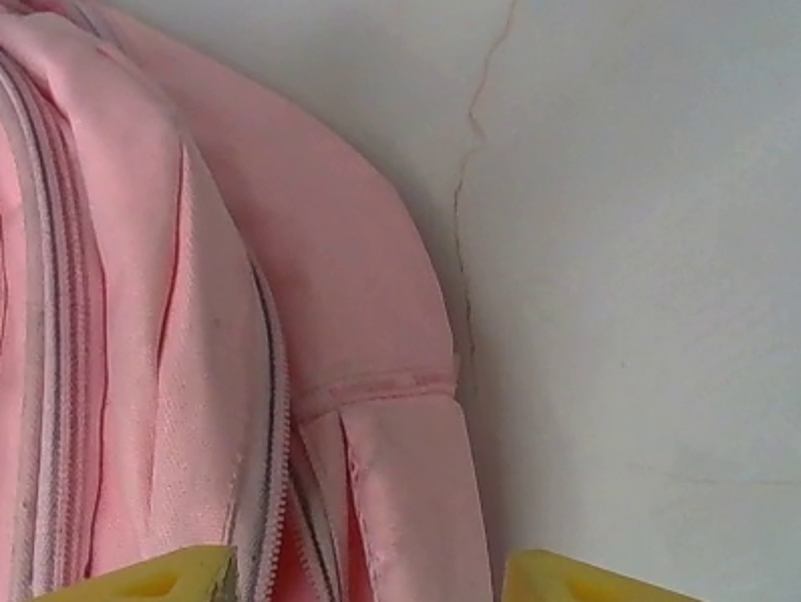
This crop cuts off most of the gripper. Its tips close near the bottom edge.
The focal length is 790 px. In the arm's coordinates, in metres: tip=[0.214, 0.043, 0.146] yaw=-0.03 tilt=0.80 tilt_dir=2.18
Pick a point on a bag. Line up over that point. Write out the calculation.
Bag: at (75, 313)
Spot straight below the gripper: (631, 498)
Error right in the image ≈ -0.092 m
Error up in the image ≈ 0.042 m
Image right, in the arm's axes = (cos(yaw), sin(yaw)) = (cos(-0.03), sin(-0.03)) = (1.000, -0.030)
Image up, in the arm's axes = (-sin(yaw), cos(yaw)) = (0.030, 1.000)
Move = error right × image right + error up × image up = -0.092 × (1.000, -0.030) + 0.042 × (0.030, 1.000) = (-0.091, 0.045) m
Target = tip + move = (0.214, 0.043) + (-0.091, 0.045) = (0.123, 0.088) m
Distance to move = √((-0.091)² + 0.045²) = 0.102 m
Lined up already (within 0.02 m)? 0.102 ≥ 0.02, so no
